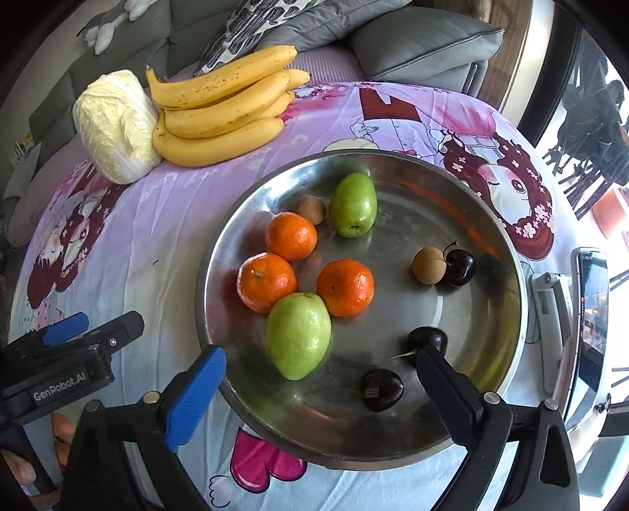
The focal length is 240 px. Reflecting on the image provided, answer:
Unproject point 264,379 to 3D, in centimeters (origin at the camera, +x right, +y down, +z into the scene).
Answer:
(-3.5, 6.6, 14.4)

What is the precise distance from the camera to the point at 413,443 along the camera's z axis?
109mm

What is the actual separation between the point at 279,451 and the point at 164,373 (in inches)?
4.13

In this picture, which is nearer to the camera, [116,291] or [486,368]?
[486,368]

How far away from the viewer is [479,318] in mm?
149

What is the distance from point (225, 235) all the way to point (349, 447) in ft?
0.533

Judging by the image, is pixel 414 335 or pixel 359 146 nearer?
pixel 414 335

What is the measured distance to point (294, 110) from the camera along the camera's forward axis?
0.901 ft

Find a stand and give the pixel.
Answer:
(551, 328)

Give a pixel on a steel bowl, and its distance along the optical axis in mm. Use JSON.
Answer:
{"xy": [491, 219], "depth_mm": 150}

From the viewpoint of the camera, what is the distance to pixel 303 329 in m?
0.128

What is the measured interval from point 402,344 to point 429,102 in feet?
1.155

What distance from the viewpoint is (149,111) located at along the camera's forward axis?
189 mm

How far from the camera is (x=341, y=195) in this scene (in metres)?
0.168

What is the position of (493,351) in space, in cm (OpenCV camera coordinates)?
(12.0, 5.1, 12.9)

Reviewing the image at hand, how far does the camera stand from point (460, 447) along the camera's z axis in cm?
11.3

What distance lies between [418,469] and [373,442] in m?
0.042

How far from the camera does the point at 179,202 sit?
8.62 inches

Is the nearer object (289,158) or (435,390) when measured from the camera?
(435,390)
